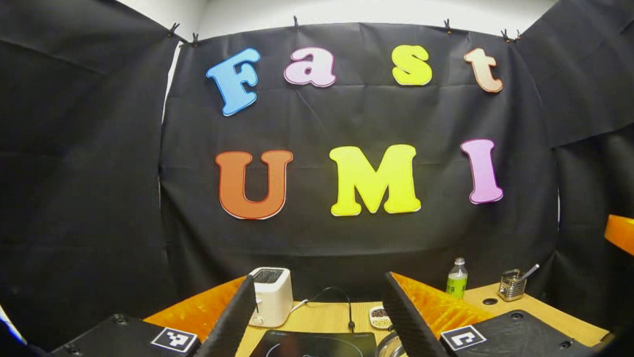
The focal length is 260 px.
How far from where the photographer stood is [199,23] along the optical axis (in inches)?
68.18

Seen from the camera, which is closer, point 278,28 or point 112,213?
point 112,213

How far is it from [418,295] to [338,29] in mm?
1288

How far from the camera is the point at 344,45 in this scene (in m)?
1.02

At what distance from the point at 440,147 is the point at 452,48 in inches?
23.72

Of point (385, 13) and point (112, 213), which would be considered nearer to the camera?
point (112, 213)

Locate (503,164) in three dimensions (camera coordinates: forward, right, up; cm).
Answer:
(82.6, 75.7, 5.6)

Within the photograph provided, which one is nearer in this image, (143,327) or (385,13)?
(143,327)

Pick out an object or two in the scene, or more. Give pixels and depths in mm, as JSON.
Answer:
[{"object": "utensil holder", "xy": [514, 282], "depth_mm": 525}, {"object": "white toaster", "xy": [272, 295], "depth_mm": 568}]

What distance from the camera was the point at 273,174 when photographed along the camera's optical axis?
0.94 meters

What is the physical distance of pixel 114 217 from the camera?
0.68 metres

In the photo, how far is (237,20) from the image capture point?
1644 mm

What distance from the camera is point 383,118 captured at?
0.95m

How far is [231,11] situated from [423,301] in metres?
2.50

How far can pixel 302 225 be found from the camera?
2.990ft

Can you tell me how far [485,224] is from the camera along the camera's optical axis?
2.671 feet

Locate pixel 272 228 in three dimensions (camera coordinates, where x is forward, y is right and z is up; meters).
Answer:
(0.913, -0.166, -0.213)

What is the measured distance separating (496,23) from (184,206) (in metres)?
2.23
